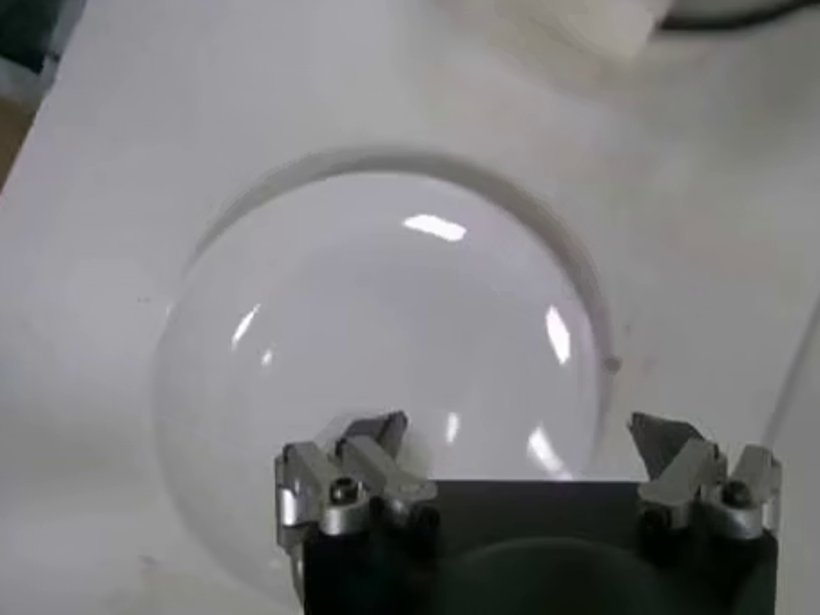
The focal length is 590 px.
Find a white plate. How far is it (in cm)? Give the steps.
Position in the image: (379, 297)
Opposite edges: (158, 442), (569, 276)
Span in pixels = √((569 - 158)² + (442 - 276)²) = 443 px
True span ≈ 30.6 cm
Depth = focal length × true span / span in pixels = 590 × 30.6 / 443 = 40.8 cm
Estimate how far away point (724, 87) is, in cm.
46.8
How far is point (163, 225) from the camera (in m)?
0.406
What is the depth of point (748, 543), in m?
0.144
